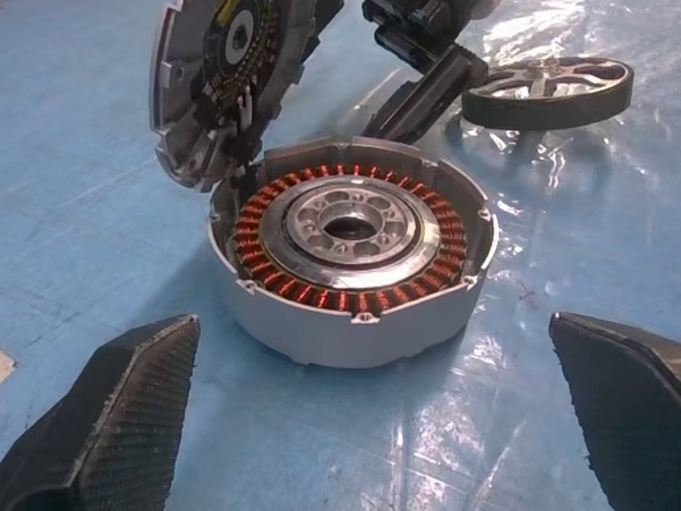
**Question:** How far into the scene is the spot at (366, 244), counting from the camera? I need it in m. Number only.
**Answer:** 0.166

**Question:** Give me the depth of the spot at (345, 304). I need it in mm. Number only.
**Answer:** 149

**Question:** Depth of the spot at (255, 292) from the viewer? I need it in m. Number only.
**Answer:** 0.143

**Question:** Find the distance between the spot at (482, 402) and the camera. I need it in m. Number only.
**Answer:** 0.160

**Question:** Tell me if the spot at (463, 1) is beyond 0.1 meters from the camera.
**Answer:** yes

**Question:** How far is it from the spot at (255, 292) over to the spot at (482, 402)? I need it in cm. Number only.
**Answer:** 7.7

